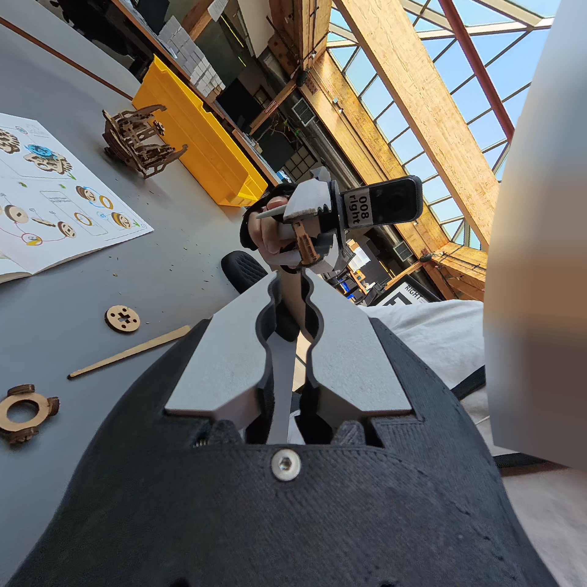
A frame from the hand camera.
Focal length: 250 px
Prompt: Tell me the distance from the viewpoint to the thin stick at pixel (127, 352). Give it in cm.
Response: About 17.2 centimetres.

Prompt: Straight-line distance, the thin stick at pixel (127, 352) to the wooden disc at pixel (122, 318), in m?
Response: About 0.032 metres.

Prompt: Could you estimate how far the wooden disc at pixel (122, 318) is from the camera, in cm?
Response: About 19.0 centimetres.

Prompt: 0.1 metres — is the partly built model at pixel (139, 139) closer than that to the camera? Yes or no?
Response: No.

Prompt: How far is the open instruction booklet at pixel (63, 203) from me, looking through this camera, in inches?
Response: About 8.2 inches.

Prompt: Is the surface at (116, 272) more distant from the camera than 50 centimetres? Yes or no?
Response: No.

